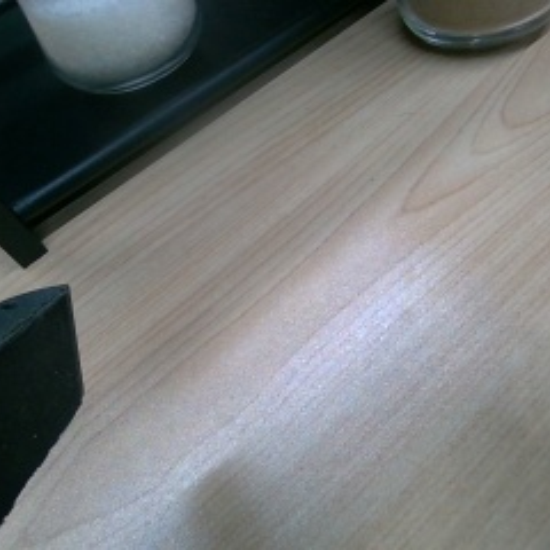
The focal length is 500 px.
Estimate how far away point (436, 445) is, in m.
0.105
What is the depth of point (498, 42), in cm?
17.1
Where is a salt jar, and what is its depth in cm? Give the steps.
Pixel: (115, 42)
Endpoints: (42, 46), (193, 46)
Apparent span = 193 - 42 = 151 px
Actual span ~ 5.7 cm
Distance from the camera = focal length * actual span / apparent span = 500 * 5.7 / 151 = 18.9 cm
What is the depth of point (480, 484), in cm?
9.9
